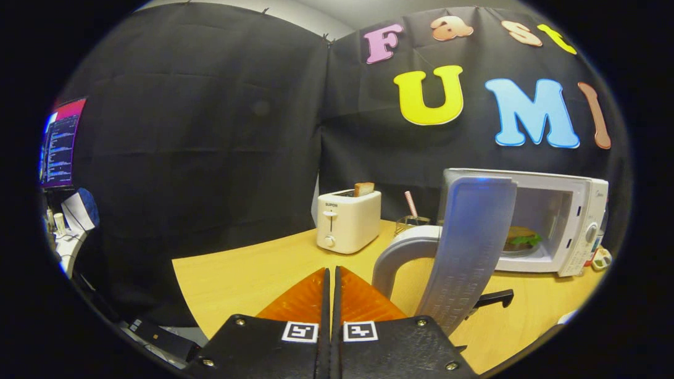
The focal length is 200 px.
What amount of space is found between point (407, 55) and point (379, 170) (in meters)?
0.67

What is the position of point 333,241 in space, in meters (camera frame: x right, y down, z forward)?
(-0.009, 0.152, 0.499)

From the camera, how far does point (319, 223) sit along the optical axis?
50.9 cm

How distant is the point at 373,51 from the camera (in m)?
0.84

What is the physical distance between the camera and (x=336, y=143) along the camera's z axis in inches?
39.75

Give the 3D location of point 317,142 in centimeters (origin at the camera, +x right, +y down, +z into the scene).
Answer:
(-10.3, -28.8, 104.4)

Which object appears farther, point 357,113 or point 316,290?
point 357,113

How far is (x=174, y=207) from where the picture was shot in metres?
0.60

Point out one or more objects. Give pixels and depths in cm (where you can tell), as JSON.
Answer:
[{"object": "pink striped stick", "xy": [411, 205], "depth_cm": 53.8}, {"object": "lit monitor", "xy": [61, 144]}, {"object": "curved grey handle", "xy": [395, 255]}, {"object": "white microwave", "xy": [578, 231]}, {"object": "wooden table", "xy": [244, 280], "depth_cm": 35.4}, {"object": "white toaster", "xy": [348, 220], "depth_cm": 47.4}]

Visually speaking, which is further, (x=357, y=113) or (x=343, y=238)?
(x=357, y=113)

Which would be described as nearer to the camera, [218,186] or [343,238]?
[343,238]

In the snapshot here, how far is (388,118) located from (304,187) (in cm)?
55.5

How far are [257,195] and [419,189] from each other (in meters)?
0.68

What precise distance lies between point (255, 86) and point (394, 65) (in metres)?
0.66

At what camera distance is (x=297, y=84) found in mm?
913

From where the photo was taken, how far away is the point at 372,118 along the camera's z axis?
33.91 inches

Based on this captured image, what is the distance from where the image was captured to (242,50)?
2.190ft

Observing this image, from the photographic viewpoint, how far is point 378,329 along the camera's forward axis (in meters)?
0.06
